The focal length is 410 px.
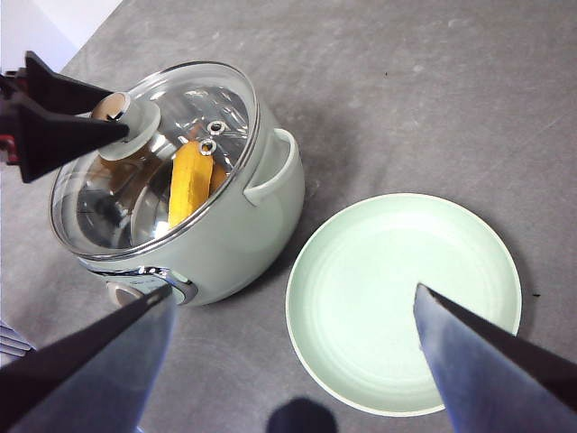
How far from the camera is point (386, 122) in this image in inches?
19.34

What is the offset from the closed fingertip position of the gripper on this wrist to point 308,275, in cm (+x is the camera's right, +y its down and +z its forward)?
(1.3, 3.5, 27.4)

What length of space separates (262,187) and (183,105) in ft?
0.604

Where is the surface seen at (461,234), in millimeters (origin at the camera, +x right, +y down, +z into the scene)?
(150, 18, 371)

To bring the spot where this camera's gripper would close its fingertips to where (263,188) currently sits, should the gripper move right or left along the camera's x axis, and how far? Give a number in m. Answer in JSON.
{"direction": "left", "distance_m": 0.027}

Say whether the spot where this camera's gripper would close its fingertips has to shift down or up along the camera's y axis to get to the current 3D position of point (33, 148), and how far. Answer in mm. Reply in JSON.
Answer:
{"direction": "up", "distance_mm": 78}

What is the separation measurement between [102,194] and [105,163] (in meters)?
0.034

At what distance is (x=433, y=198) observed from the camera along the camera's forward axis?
384 millimetres

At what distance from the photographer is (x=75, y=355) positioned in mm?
83

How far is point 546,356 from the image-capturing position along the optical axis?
8.3cm

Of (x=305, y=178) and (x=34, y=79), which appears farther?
(x=305, y=178)

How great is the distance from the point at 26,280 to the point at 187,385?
0.332 metres

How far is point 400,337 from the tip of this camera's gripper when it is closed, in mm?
251

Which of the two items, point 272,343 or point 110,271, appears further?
point 272,343

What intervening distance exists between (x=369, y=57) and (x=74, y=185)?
0.404 meters

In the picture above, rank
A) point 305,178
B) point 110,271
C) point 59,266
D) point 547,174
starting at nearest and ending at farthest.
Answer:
point 110,271 → point 547,174 → point 305,178 → point 59,266

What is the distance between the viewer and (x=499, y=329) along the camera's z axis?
9.6 cm

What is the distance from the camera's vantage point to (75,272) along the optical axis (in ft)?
1.818

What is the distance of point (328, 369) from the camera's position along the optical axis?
1.166ft

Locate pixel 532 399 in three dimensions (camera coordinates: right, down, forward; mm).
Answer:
(43, 33, 73)

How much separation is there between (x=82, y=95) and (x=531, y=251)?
1.426ft

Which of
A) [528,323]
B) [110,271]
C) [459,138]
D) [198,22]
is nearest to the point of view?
[528,323]

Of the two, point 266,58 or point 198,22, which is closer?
point 266,58

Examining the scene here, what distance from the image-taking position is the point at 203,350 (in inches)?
16.86

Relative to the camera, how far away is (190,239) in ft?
1.118

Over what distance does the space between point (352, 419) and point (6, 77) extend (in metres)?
0.411

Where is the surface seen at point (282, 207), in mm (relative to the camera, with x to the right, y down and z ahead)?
(-13, -7, 395)
